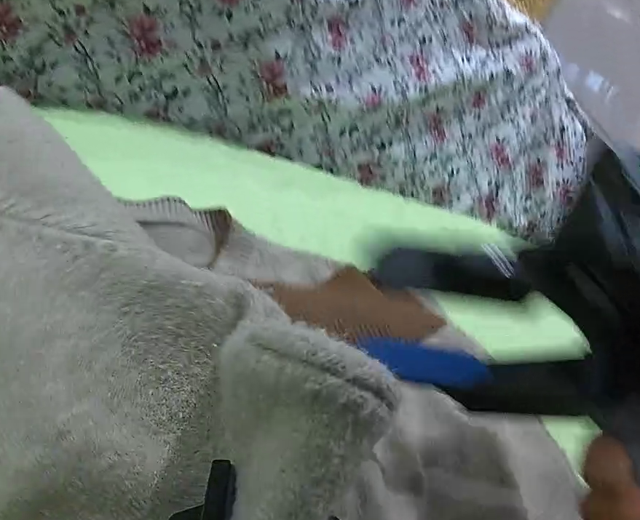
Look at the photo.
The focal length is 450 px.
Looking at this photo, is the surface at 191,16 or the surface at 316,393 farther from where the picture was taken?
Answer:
surface at 191,16
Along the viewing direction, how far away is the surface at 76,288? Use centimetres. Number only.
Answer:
12.3
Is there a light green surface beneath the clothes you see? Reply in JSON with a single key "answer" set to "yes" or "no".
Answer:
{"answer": "yes"}
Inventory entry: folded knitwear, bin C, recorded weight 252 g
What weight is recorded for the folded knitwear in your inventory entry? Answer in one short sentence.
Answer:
The recorded weight is 252 g.
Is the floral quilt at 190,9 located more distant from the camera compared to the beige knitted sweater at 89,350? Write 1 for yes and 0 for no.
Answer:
1
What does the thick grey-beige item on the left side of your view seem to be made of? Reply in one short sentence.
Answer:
It seems to be made of soft, fuzzy fleece-like fabric.
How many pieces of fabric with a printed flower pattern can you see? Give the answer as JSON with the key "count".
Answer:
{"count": 1}
